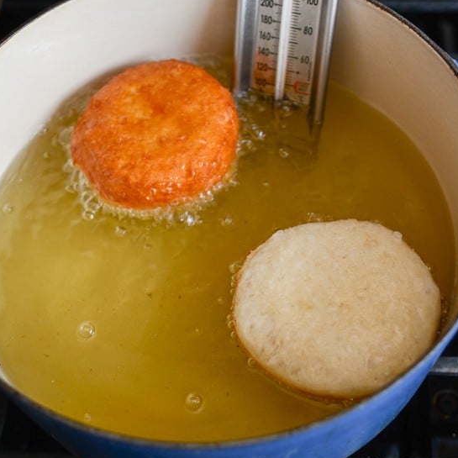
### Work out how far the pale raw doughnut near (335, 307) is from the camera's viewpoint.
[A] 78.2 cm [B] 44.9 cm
[B] 44.9 cm

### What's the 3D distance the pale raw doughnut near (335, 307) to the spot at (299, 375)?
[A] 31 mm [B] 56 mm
[A] 31 mm

